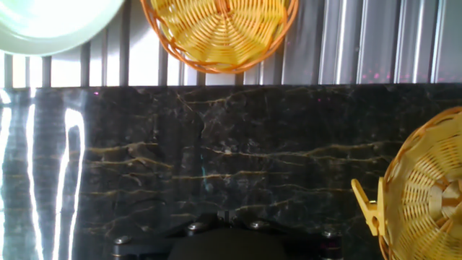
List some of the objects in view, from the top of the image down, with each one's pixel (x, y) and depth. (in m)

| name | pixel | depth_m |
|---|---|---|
| white bowl | [41, 27] | 0.327 |
| yellow wicker basket | [209, 36] | 0.321 |
| yellow plastic clip | [373, 211] | 0.294 |
| yellow wicker basket | [416, 213] | 0.337 |

